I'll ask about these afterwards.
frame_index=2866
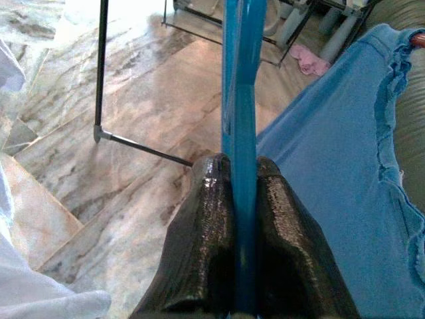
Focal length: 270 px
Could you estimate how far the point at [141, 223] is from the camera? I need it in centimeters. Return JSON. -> {"estimate_cm": 76.6}
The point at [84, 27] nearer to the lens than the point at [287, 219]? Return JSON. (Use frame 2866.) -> {"estimate": false}
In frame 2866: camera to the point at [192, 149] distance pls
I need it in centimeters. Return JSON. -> {"estimate_cm": 91.9}
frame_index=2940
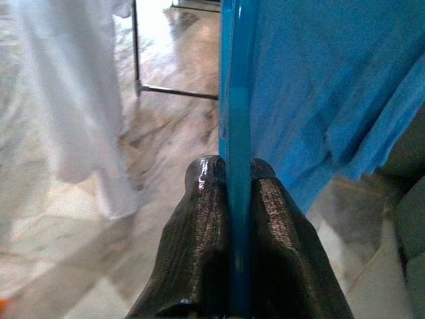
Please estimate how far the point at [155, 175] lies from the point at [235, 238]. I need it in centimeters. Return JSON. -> {"estimate_cm": 80.2}
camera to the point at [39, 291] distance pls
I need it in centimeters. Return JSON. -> {"estimate_cm": 64.6}
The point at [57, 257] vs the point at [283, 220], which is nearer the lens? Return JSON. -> {"estimate": "point at [283, 220]"}
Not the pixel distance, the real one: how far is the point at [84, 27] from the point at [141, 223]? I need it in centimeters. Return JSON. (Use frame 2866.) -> {"estimate_cm": 83.6}
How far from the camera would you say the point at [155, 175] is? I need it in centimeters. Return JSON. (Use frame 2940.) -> {"estimate_cm": 84.7}
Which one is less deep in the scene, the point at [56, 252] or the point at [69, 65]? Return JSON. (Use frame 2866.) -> {"estimate": "point at [56, 252]"}
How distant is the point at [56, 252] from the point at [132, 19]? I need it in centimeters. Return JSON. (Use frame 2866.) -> {"estimate_cm": 98.4}
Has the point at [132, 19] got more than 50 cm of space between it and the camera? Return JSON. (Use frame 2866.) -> {"estimate": true}
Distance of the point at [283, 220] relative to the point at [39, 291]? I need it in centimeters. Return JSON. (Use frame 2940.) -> {"estimate_cm": 78.9}
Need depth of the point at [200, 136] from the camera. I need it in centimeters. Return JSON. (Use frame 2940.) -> {"estimate_cm": 94.2}
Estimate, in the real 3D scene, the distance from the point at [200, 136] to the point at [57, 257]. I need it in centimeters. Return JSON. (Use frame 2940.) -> {"estimate_cm": 54.8}
